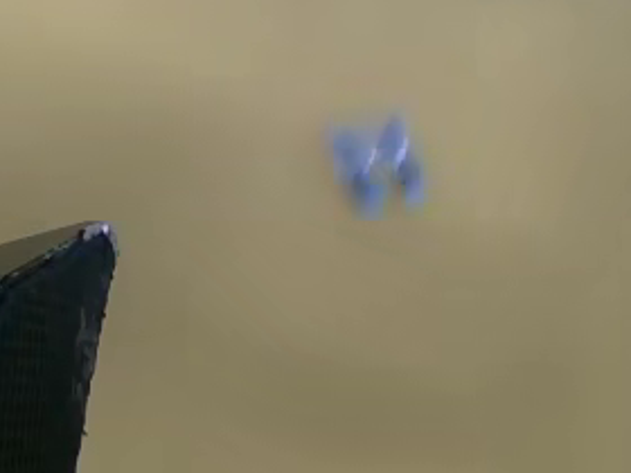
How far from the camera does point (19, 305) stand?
0.244 ft

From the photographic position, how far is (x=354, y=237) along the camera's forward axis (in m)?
0.161

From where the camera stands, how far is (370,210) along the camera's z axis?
0.165m

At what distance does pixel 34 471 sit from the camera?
3.07 inches

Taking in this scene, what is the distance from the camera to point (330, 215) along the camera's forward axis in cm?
16.2

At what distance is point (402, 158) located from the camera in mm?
175

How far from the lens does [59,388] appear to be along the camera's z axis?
0.277 ft
